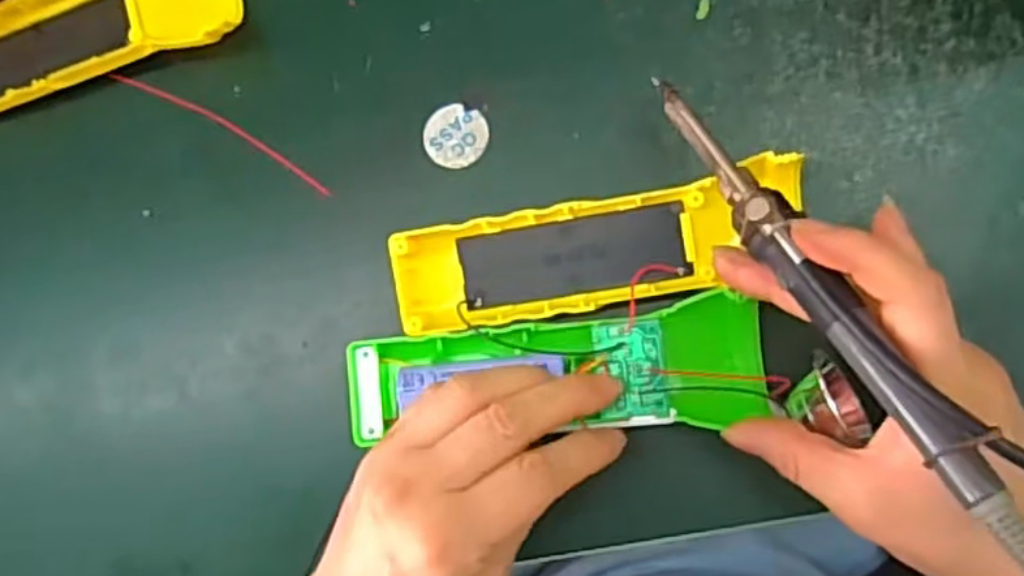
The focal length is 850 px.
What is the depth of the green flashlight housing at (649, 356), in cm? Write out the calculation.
Endpoints: (349, 412), (763, 353)
True size ≈ 16.3 cm
Size in pixels = √((763 − 349)² + (412 − 353)²) = 418 px
Distance from the camera = focal length × true size ÷ size in pixels = 850 × 16.3 ÷ 418 = 33.1 cm
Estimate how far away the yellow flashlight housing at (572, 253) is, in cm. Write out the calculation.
Endpoints: (396, 293), (802, 206)
True size ≈ 16.4 cm
Size in pixels = √((802 − 396)² + (293 − 206)²) = 415 px
Distance from the camera = focal length × true size ÷ size in pixels = 850 × 16.4 ÷ 415 = 33.6 cm
